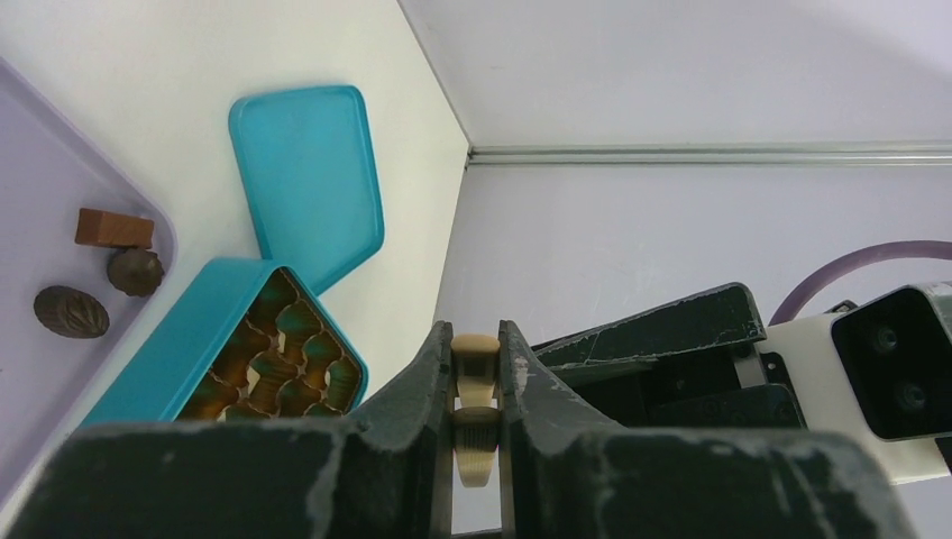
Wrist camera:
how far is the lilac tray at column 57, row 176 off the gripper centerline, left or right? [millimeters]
left 229
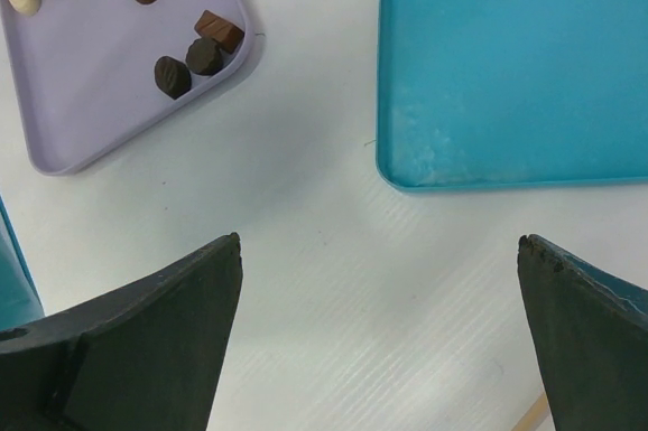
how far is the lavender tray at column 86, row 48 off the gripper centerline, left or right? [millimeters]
left 263
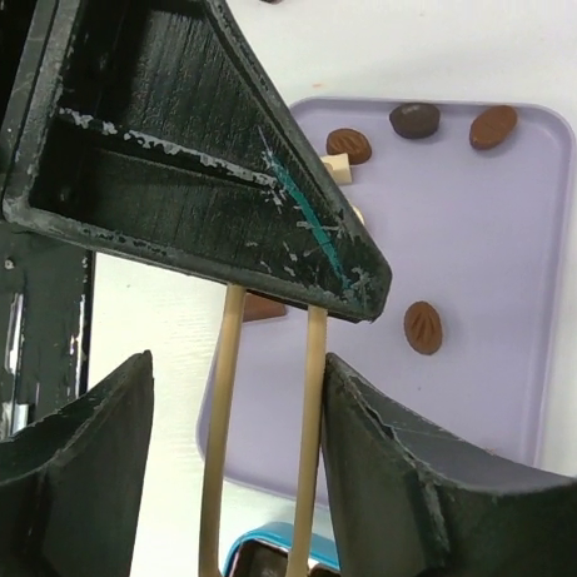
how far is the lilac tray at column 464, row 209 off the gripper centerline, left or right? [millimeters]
right 165
